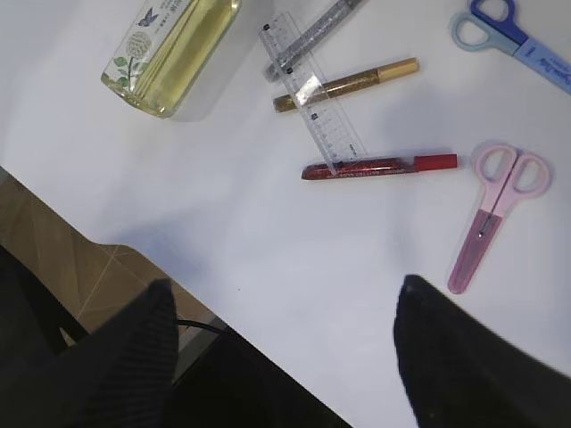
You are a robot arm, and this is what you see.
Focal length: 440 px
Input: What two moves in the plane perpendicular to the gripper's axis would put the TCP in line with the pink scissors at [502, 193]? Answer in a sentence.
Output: To line the gripper up with the pink scissors at [502, 193] in its own frame, it should move 0.176 m to the right and 0.068 m down.
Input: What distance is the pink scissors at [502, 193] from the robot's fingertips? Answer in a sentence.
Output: Distance is 0.284 m.
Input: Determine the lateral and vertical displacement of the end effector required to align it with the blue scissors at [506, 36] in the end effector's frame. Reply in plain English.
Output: 0.185 m to the right and 0.044 m up to line up with the blue scissors at [506, 36].
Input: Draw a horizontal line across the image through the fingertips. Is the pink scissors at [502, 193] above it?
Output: Yes.
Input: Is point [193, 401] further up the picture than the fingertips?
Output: No.
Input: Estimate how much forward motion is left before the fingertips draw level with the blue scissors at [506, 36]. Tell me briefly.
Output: Approx. 0.272 m.
